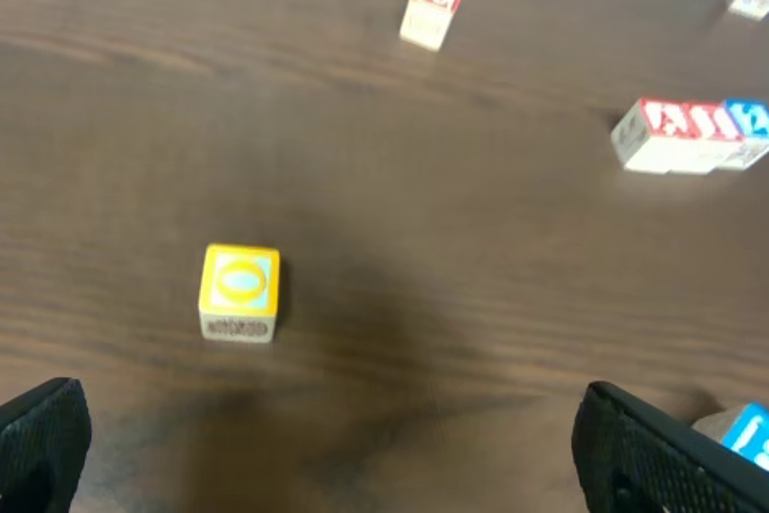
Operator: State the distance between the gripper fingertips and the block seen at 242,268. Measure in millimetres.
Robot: Roughly 124 millimetres
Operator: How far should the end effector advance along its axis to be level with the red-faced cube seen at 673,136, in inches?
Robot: Roughly 8.7 inches
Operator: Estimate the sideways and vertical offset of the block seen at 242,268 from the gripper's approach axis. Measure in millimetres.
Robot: 34 millimetres to the left, 40 millimetres down
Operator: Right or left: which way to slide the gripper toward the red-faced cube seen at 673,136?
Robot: Right
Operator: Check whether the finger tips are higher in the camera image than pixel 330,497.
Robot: Yes
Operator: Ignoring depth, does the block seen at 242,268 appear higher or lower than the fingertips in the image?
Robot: Higher
